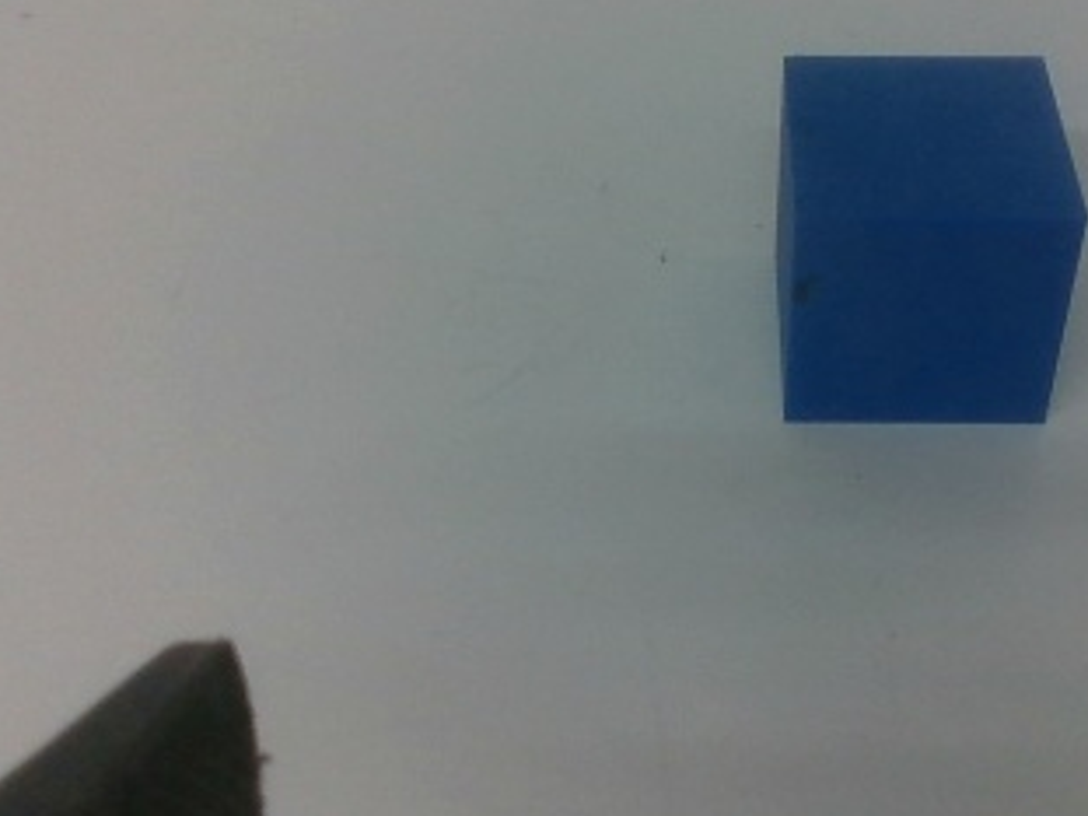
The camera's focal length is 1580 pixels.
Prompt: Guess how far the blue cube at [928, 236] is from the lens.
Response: roughly 10.1 in

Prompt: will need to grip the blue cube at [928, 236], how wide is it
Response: roughly 1.9 in

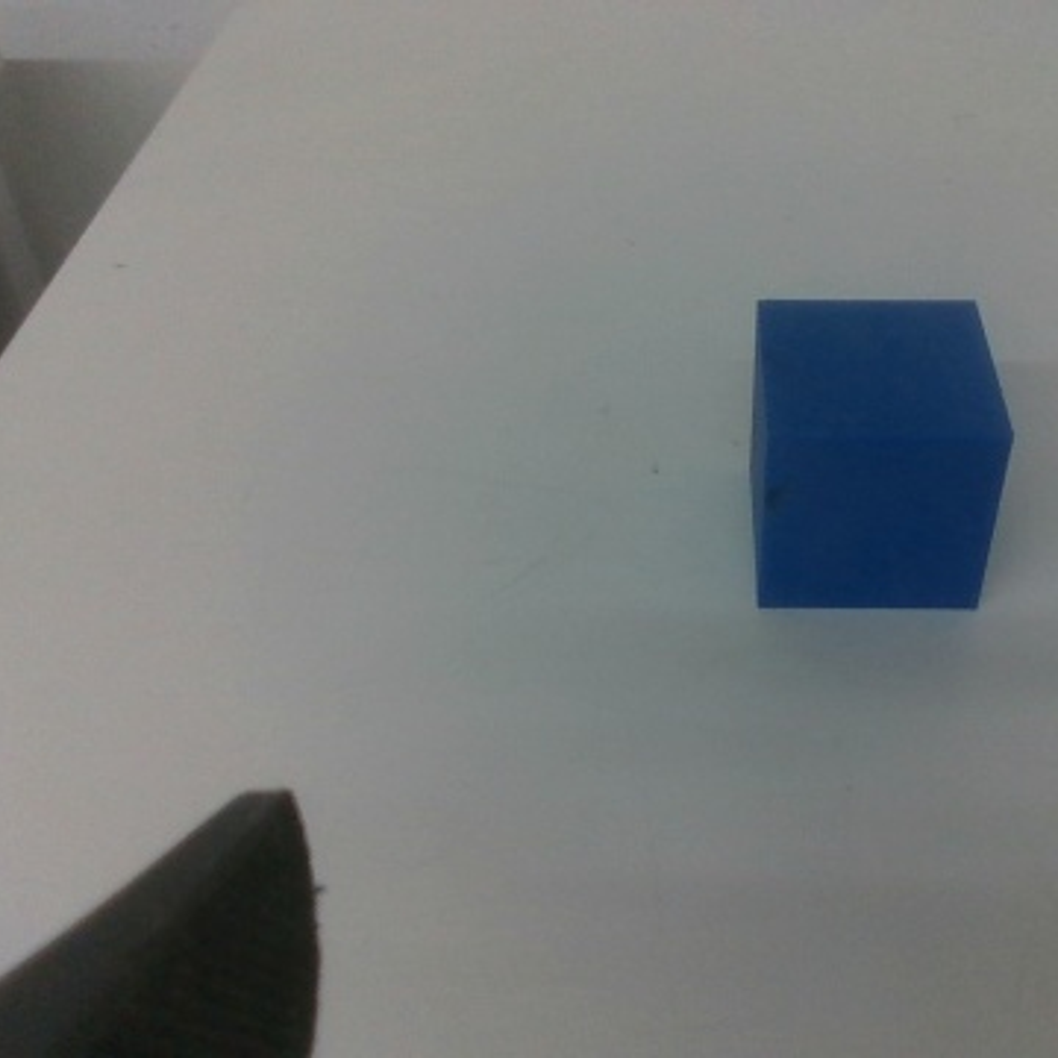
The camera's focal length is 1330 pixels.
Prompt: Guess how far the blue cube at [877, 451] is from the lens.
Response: roughly 10.1 in

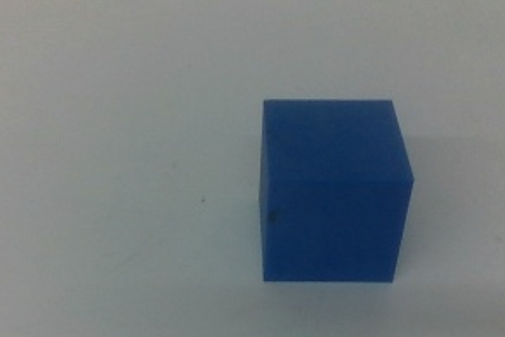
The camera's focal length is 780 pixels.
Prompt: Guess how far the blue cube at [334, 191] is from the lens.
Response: roughly 10.2 in

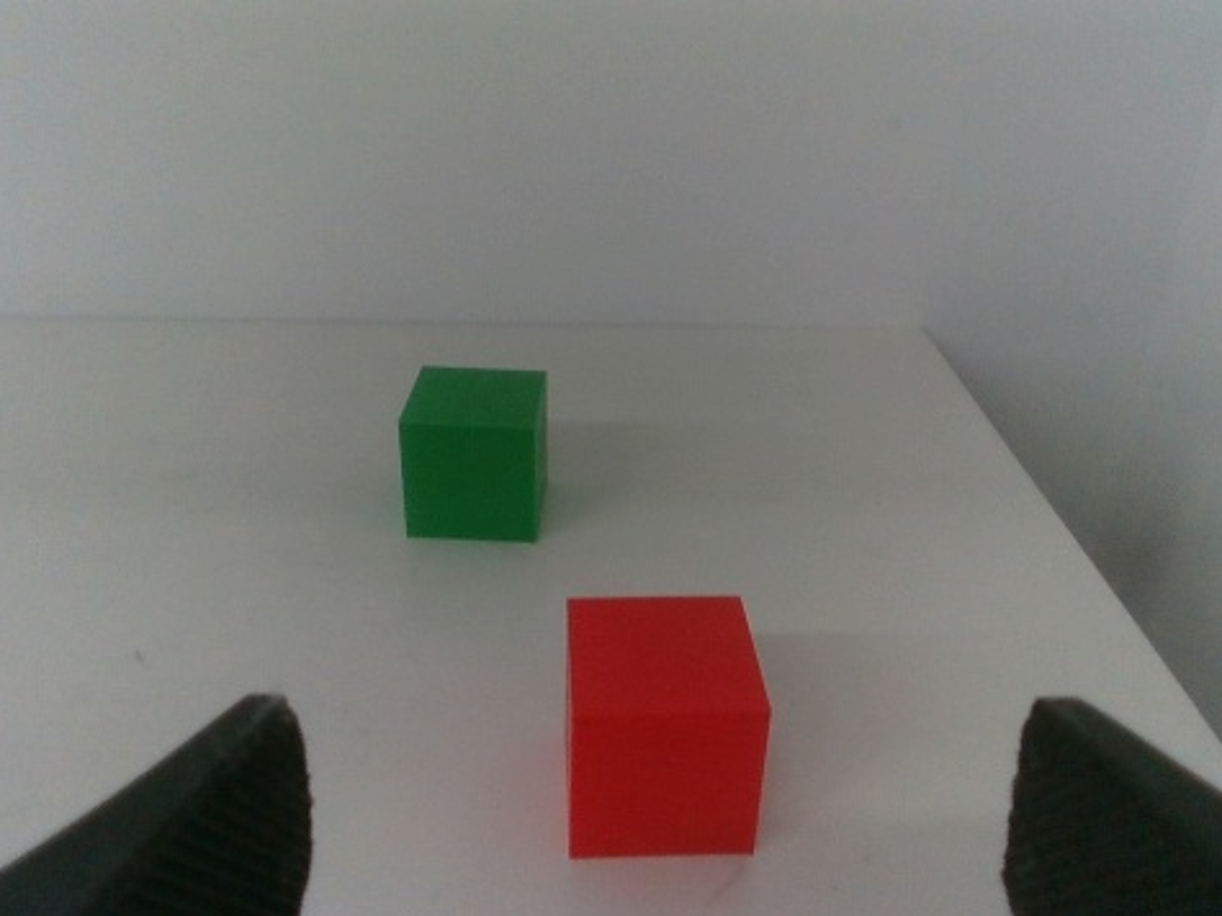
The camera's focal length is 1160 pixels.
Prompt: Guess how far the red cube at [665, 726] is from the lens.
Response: roughly 11.3 in

